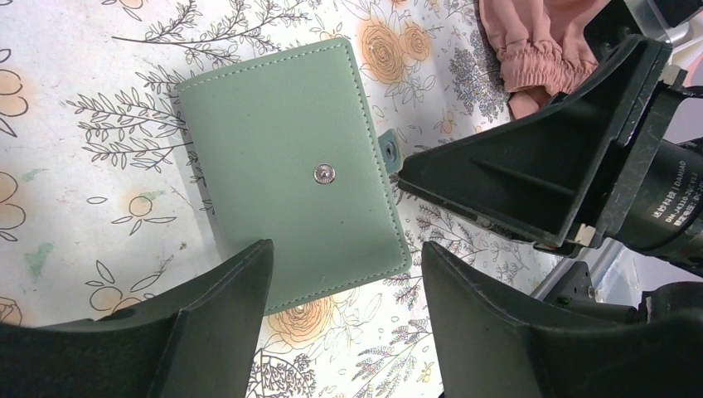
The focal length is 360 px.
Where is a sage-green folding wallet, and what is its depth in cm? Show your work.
Position in the image: (277, 108)
Edge pixels: (261, 57), (329, 293)
Apparent size = sqrt((329 - 261)**2 + (293 - 57)**2) = 246 px
Real size ~ 10.1 cm
Depth = focal length * real size / apparent size = 360 * 10.1 / 246 = 14.8 cm
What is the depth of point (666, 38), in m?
0.183
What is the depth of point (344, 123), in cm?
14.6
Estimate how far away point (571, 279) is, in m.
0.375
